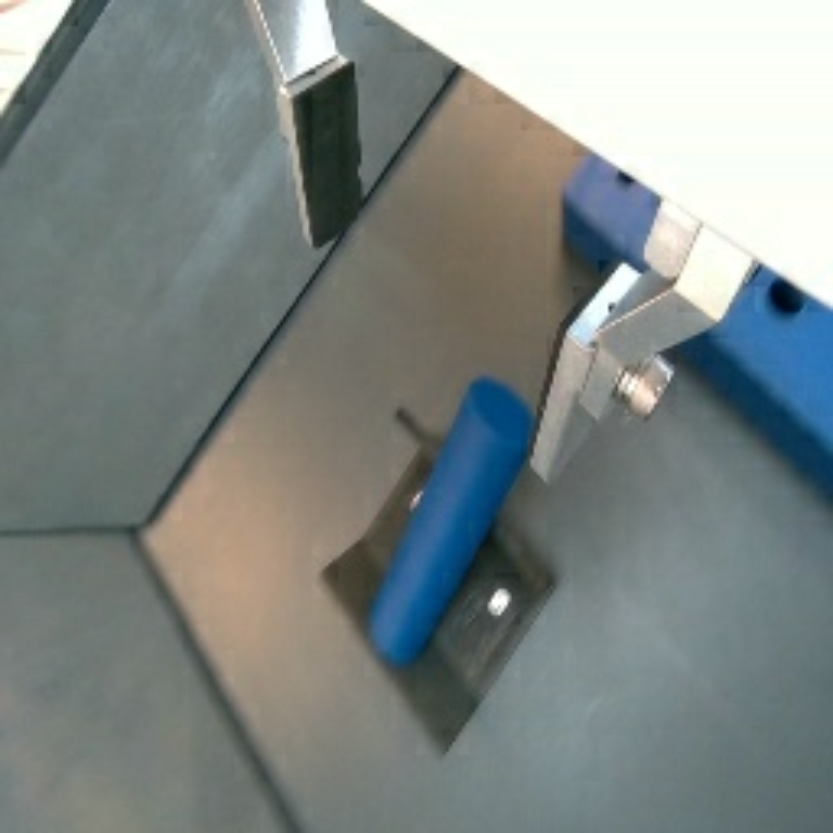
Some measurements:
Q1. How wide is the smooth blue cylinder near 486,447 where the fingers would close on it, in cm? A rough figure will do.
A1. Side to side, the width of the smooth blue cylinder near 486,447 is about 4 cm.

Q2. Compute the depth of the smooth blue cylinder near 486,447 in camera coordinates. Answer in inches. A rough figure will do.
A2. The range from the camera to the smooth blue cylinder near 486,447 is 10 in.

